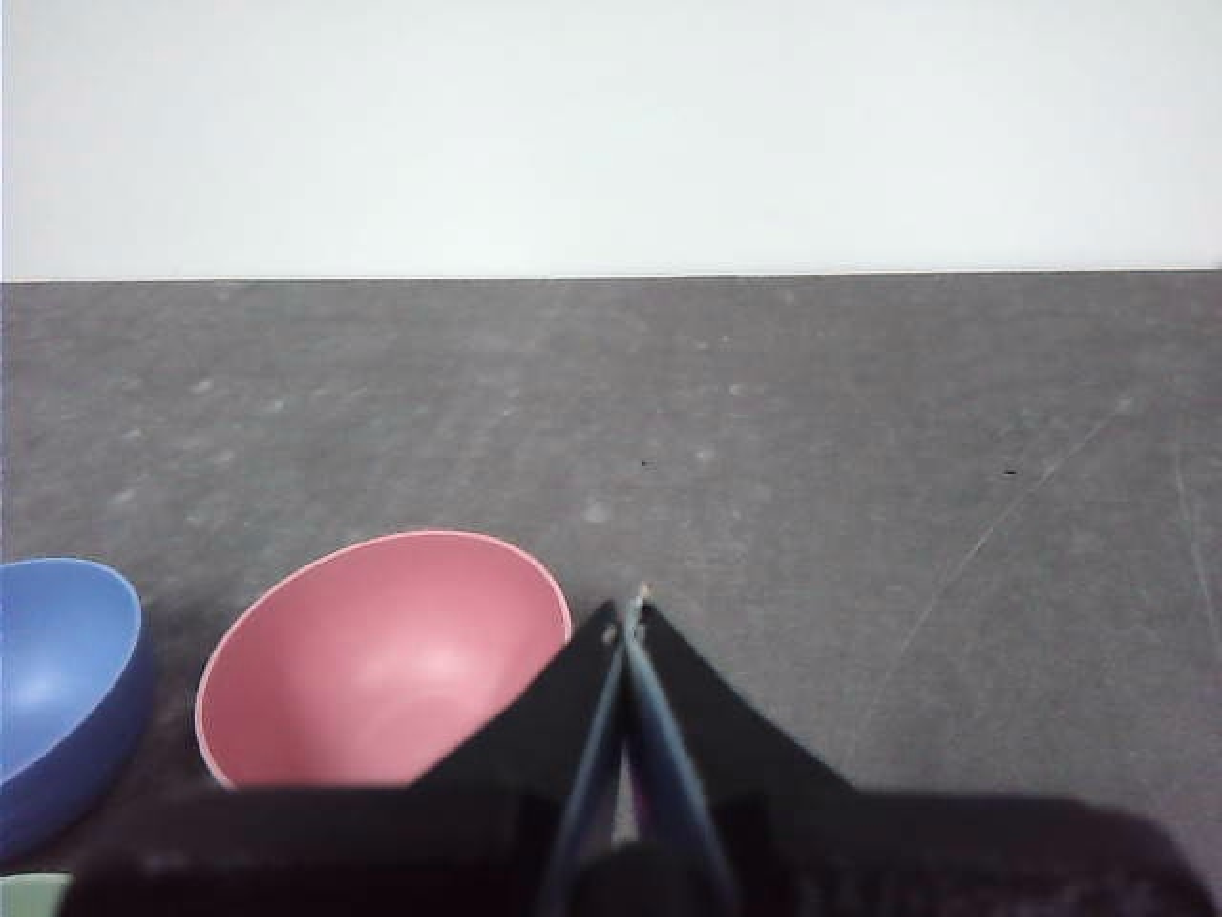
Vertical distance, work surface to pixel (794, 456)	0.00 m.
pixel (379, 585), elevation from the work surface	0.05 m.
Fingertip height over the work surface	0.24 m.
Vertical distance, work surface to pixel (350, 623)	0.04 m.
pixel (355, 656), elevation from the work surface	0.03 m.
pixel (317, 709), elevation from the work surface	0.02 m.
